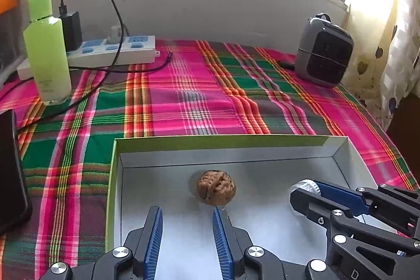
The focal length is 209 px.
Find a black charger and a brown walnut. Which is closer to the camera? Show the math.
Black charger: pixel (70, 27), depth ~ 24.4 cm
Brown walnut: pixel (216, 188), depth ~ 14.3 cm
Depths: 14.3 < 24.4
Closer: brown walnut
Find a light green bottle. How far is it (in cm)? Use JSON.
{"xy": [47, 48], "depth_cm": 16.8}
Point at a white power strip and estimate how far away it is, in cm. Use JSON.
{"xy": [112, 51], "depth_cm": 27.7}
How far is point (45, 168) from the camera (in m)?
0.16
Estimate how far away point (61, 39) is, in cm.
17.9
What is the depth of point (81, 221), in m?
0.14
